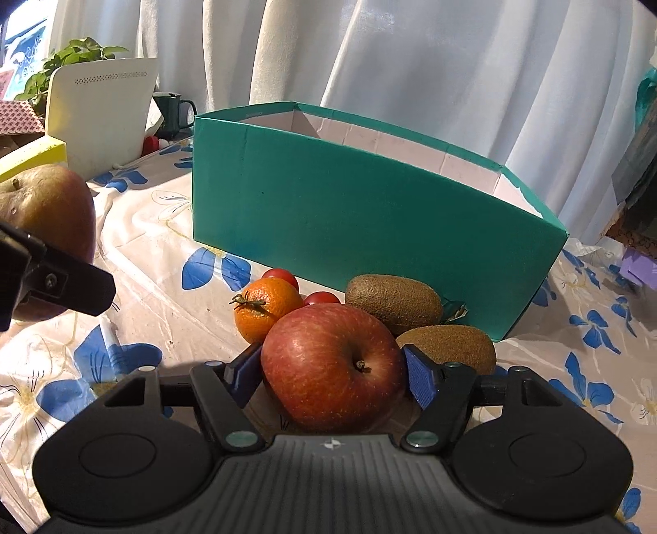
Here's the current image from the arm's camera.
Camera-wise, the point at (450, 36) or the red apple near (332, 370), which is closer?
red apple near (332, 370)
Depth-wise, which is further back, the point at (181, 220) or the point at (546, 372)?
point at (181, 220)
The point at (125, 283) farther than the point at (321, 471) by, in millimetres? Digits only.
144
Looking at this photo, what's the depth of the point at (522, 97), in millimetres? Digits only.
381
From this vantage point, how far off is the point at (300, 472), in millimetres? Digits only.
47
